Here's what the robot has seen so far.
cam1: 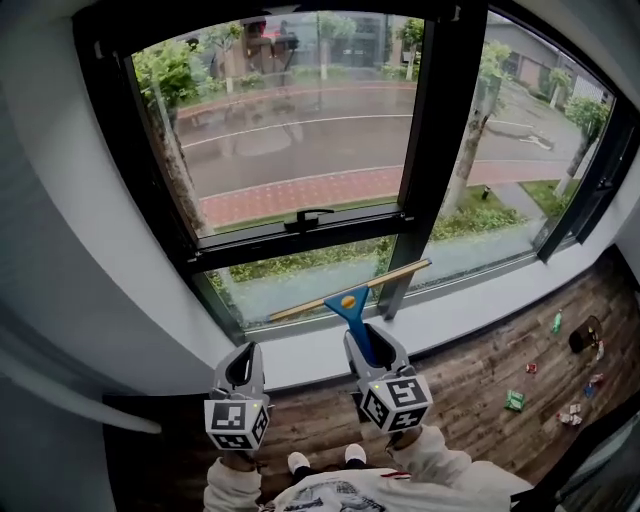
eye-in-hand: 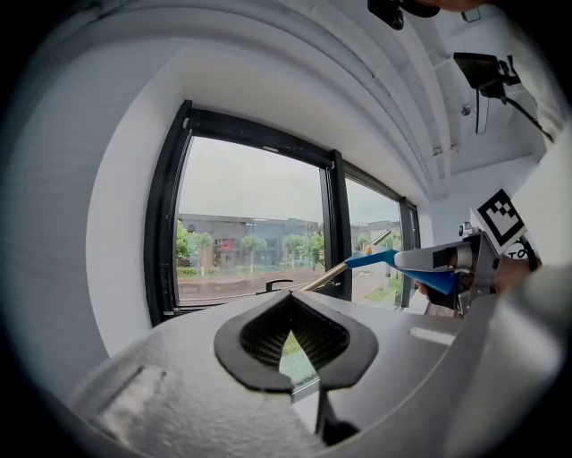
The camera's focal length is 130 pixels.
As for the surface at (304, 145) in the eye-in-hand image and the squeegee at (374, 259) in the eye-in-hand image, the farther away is the surface at (304, 145) in the eye-in-hand image.
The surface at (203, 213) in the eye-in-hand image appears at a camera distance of 53.1 cm.
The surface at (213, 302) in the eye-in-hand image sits 46.3 cm from the camera.
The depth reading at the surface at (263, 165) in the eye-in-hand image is 68.5 cm.
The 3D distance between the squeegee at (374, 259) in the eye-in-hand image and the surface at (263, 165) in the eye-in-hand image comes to 67.9 cm.
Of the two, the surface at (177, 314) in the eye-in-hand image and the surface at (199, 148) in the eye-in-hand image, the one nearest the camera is the surface at (177, 314) in the eye-in-hand image.
